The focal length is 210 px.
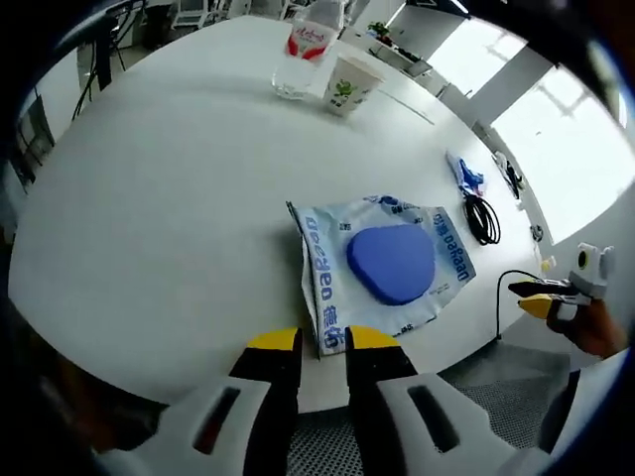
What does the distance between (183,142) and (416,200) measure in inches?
10.89

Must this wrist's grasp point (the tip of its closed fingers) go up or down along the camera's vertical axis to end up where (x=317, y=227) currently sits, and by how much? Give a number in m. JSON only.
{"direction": "up", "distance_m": 0.057}

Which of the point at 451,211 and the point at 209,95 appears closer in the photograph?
the point at 209,95

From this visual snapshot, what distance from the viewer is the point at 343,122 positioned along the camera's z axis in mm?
260

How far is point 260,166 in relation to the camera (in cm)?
17.2

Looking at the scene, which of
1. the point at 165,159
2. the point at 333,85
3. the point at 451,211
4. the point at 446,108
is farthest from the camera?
the point at 446,108

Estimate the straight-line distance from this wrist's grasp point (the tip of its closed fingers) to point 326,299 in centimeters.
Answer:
1.7

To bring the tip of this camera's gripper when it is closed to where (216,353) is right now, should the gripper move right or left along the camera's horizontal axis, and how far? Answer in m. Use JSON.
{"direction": "left", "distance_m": 0.064}

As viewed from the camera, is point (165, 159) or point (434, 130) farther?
point (434, 130)

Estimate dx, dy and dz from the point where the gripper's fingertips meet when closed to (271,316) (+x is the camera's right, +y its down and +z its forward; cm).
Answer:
(-3.2, 0.3, 0.4)

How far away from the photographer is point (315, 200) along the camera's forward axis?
18.1 centimetres

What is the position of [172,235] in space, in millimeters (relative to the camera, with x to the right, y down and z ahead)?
(-106, -1, 118)

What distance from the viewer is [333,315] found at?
0.453ft

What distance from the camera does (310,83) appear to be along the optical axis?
224 mm

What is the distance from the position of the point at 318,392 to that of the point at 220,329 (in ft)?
0.26

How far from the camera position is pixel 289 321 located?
0.13m

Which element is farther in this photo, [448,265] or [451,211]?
[451,211]

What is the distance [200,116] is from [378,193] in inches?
8.44

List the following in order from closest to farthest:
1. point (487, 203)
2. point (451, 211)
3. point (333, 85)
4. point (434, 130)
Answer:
point (333, 85) < point (451, 211) < point (487, 203) < point (434, 130)

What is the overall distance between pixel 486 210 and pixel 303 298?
0.42m

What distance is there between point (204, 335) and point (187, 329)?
1.2 centimetres

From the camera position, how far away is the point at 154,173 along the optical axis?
0.13 meters

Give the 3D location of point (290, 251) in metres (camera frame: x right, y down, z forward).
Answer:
(-0.025, 0.011, 0.153)

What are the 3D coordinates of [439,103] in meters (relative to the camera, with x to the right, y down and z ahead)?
(0.604, -0.697, 0.813)

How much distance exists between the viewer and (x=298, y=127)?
216 millimetres

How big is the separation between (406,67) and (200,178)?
3.67m

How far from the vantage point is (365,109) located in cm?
31.6
